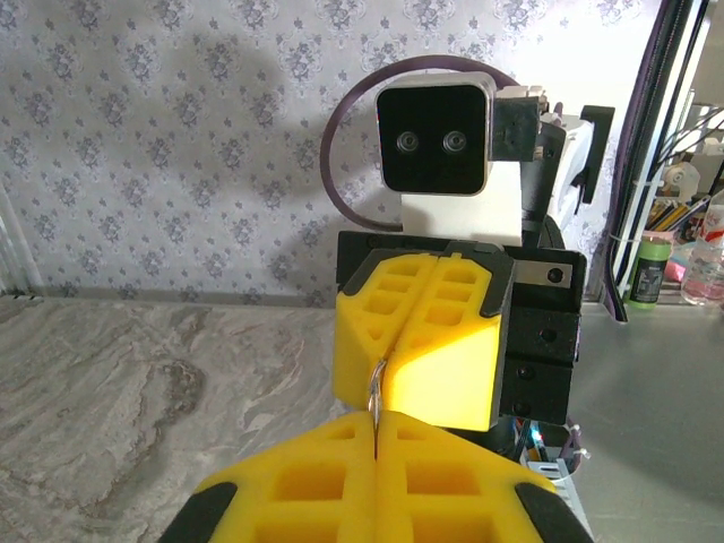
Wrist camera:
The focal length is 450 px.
Prompt: Estimate how much forward motion is left before the fingertips draw even with the silver screw at [554, 273]. In cm, please. Return JSON.
Response: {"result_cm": 8.7}

Prompt: Estimate the left/right move needed to align the gripper with the silver screw at [554, 273]. In cm, please. Return JSON. Count right as positive.
Response: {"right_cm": 7.1}

